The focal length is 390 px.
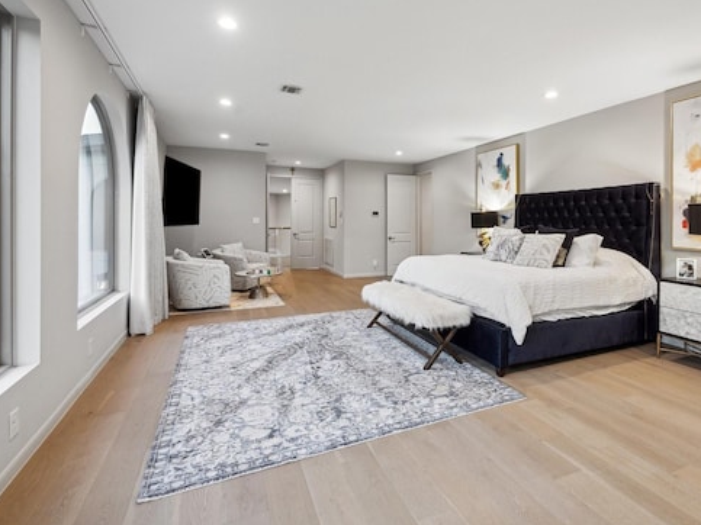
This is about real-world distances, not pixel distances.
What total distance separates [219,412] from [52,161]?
1727mm

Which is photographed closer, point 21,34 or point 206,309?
point 21,34

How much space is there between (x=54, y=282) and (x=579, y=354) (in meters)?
3.93

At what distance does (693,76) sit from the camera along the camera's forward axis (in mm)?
3016

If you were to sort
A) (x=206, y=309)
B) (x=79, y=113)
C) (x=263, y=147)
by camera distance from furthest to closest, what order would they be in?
1. (x=263, y=147)
2. (x=206, y=309)
3. (x=79, y=113)

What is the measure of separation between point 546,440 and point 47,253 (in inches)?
114

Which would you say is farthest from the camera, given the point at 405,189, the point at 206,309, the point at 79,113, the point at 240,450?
the point at 405,189

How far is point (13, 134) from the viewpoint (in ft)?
6.92

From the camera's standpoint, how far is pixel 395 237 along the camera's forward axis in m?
8.24

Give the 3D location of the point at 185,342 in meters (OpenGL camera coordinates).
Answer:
(-1.57, -0.76, -3.95)

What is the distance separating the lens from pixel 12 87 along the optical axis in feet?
6.89

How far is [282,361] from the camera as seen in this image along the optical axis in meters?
3.31

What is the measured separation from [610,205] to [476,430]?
10.3ft

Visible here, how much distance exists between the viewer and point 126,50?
309 centimetres

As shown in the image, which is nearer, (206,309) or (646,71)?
(646,71)

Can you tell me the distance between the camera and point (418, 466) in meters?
1.87

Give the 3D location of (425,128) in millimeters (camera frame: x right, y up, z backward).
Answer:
(1051, 1842, -5136)

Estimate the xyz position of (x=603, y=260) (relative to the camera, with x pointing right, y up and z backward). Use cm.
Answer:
(255, 2, -367)

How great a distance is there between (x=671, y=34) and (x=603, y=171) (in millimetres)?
1871

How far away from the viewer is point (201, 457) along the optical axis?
6.63 feet

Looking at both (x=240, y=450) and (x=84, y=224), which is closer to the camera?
(x=240, y=450)

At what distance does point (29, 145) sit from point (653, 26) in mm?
3761

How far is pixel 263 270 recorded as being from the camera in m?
5.94
